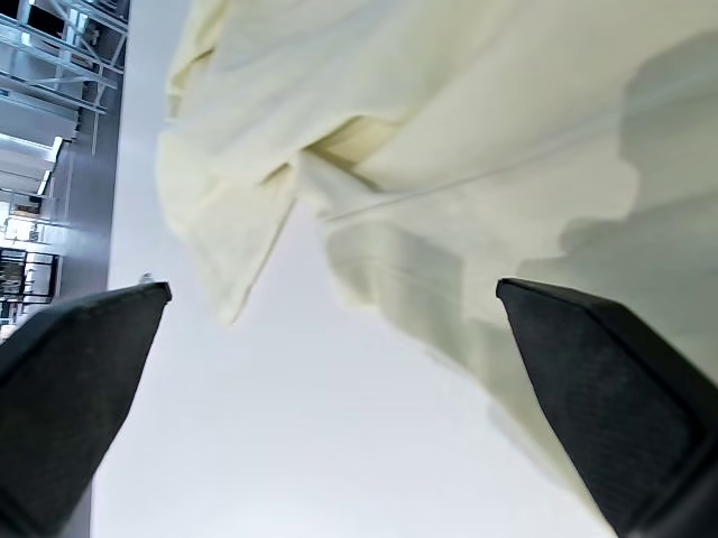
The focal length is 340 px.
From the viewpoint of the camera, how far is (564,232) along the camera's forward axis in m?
0.103

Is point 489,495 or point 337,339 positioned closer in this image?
point 489,495

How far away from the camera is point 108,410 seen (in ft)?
0.240

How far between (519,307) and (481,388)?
4.3cm

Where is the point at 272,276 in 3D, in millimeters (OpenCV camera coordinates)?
(-53, -4, 213)

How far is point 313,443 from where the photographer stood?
0.171 meters

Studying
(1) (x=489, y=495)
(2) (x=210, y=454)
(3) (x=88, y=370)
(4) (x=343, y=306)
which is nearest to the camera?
(3) (x=88, y=370)

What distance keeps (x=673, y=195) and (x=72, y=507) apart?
0.499ft

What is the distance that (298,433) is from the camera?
0.179 m

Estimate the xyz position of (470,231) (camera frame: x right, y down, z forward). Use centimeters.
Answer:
(4.2, -1.9, 12.4)

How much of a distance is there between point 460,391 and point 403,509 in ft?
0.176

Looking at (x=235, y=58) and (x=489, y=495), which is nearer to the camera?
(x=489, y=495)

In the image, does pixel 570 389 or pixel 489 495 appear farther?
pixel 489 495

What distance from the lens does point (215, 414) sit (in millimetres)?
240

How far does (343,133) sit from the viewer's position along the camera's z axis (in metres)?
0.174

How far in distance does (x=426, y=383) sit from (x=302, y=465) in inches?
3.46

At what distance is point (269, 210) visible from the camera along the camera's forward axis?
0.221m

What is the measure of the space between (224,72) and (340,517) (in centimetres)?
33.6

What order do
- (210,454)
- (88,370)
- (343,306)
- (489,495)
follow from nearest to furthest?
(88,370) < (489,495) < (343,306) < (210,454)

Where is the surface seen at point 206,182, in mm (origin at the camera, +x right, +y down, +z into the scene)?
(-126, -85, 289)

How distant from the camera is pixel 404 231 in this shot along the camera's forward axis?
0.143 metres

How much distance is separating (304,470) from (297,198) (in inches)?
5.77

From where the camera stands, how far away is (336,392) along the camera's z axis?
6.47 inches
